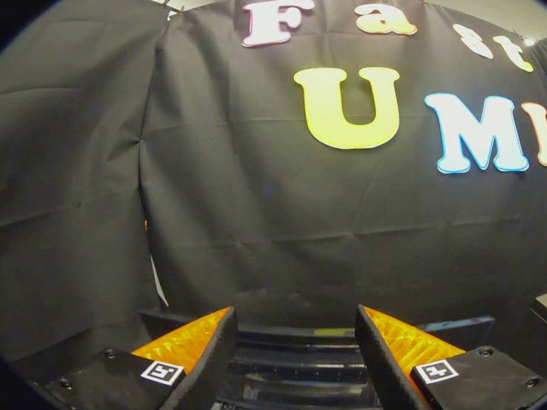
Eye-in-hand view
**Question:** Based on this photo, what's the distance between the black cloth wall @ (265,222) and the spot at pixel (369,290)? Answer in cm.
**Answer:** 38.5 centimeters.

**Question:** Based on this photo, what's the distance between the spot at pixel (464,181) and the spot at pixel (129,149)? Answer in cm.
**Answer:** 98.1 centimeters.

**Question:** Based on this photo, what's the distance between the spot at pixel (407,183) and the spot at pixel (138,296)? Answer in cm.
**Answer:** 83.0 centimeters.

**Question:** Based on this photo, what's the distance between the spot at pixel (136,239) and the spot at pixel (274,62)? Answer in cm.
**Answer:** 72.6 centimeters.

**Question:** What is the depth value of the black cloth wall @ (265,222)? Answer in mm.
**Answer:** 671 millimeters.

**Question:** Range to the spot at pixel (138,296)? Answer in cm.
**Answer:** 53.7 centimeters.

